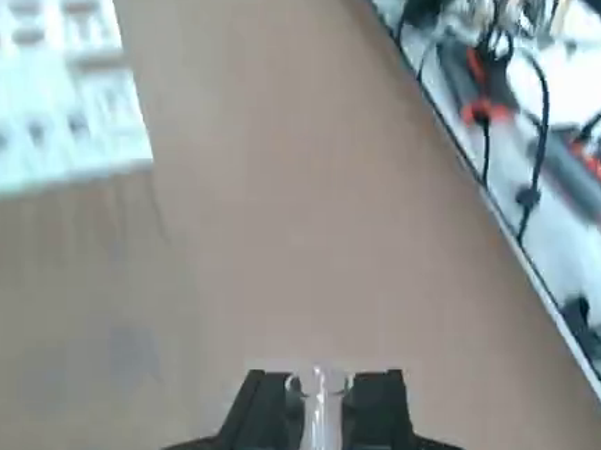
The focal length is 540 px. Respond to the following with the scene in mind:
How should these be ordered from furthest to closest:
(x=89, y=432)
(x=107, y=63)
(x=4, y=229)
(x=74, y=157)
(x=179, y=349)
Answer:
(x=107, y=63)
(x=74, y=157)
(x=4, y=229)
(x=179, y=349)
(x=89, y=432)

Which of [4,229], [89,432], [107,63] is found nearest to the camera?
[89,432]

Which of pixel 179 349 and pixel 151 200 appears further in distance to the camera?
pixel 151 200

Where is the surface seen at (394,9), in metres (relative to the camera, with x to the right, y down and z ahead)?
(0.106, -0.242, 0.595)

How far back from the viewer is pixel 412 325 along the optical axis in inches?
15.45

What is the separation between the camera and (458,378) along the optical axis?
1.219ft

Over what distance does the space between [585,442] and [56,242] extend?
0.407 meters

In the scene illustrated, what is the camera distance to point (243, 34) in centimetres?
55.3

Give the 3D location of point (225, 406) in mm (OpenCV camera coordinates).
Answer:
(-48, 119, 359)

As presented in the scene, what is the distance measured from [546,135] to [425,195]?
13.1 cm

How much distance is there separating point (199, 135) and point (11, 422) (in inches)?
10.07

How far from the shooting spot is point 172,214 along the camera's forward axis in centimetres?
43.6

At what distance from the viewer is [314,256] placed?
0.421 metres

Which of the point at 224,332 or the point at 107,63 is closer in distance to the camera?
the point at 224,332

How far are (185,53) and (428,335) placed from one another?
0.352 meters

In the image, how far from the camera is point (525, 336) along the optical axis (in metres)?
0.389

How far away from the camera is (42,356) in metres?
0.375

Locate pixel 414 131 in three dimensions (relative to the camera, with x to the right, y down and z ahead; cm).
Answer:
(10.7, -8.7, 49.3)

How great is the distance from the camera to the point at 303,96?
0.511 m

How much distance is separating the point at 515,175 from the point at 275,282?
0.239 metres

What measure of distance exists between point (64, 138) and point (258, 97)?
168mm

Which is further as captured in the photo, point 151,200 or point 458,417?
point 151,200

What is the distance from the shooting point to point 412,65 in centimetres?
54.3
